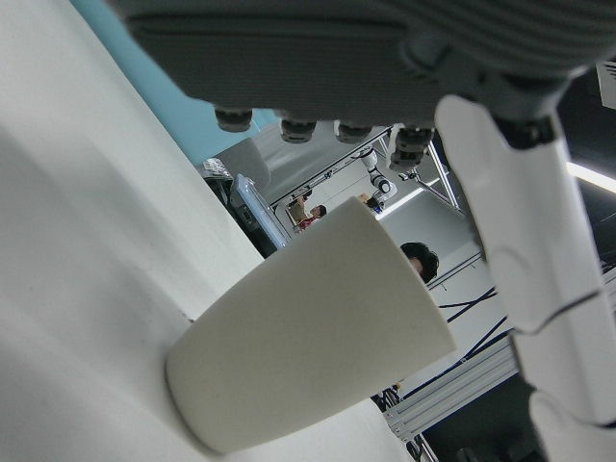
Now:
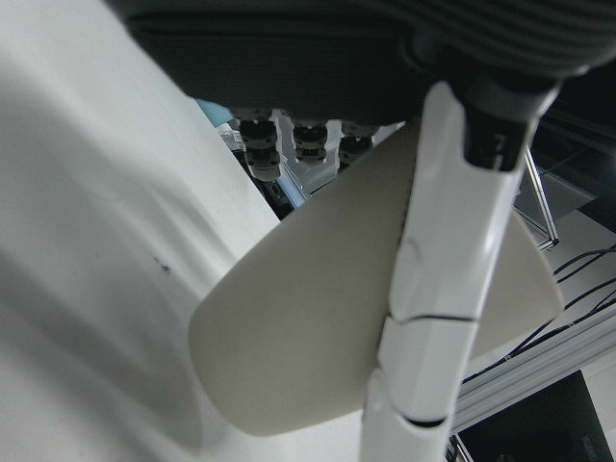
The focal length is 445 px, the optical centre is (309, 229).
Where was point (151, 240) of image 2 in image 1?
[176, 297]
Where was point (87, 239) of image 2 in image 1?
[140, 309]
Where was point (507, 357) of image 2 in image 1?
[463, 360]
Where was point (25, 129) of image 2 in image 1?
[85, 222]
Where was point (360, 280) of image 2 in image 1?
[367, 344]
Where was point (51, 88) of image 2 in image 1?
[89, 175]
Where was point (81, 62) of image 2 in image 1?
[99, 139]
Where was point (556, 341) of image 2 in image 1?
[504, 343]
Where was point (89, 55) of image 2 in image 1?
[102, 129]
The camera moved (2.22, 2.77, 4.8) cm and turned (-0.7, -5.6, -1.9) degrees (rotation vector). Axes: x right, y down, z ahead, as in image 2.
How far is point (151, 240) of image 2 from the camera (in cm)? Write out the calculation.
In image 1: (176, 297)
Lens distortion: small
Corrected for the turn = (176, 297) rotated by (0.7, 5.6, 1.9) degrees = (220, 286)
Shift in x = 220 − 151 = 69 px
Pixels from centre = 220 − 309 = -89 px
Depth = (focal length × move right − pixels from centre × move ahead) ÷ shift = (445 × 2.22 − (-89) × 4.8) ÷ 69 = (987.9 − (-427.2)) ÷ 69 = 1415.1 ÷ 69 = 20.5 cm
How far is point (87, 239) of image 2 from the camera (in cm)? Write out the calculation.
In image 1: (140, 309)
Lens distortion: small
Corrected for the turn = (140, 309) rotated by (0.7, 5.6, 1.9) degrees = (186, 296)
Shift in x = 186 − 87 = 99 px
Pixels from centre = 186 − 309 = -123 px
Depth = (focal length × move right − pixels from centre × move ahead) ÷ shift = (445 × 2.22 − (-123) × 4.8) ÷ 99 = (987.9 − (-590.4)) ÷ 99 = 1578.3 ÷ 99 = 15.9 cm
